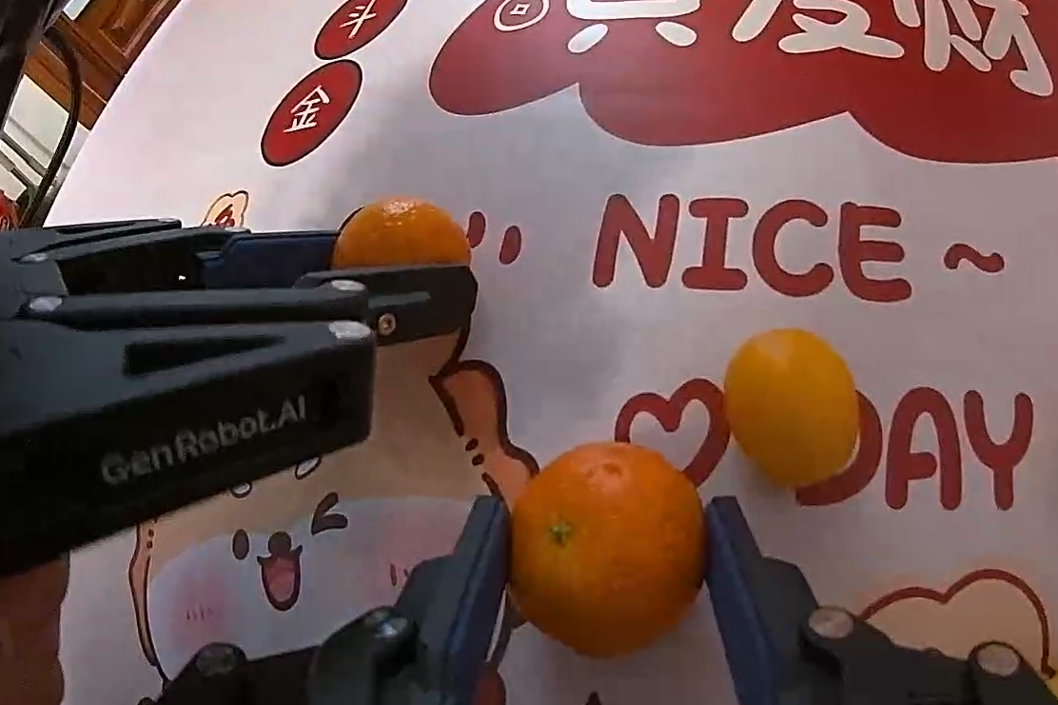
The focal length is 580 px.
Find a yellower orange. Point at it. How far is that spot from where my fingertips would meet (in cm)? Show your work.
Where the fingertips would meet: at (609, 520), depth ≈ 12.9 cm
Yellower orange: at (791, 407), depth ≈ 11.9 cm
Ahead = object depth - fingertip depth = 11.9 - 12.9 = -1.0 cm
Right of the fingertips ≈ 3.8 cm
Down from the fingertips ≈ -2.7 cm
Total distance = sqrt(ahead^2 + right^2 + down^2) = sqrt((-1.0)^2 + 3.8^2 + (-2.7)^2) = 4.8 cm
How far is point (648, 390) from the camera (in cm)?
15.1
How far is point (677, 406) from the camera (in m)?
0.148
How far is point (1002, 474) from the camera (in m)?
0.124
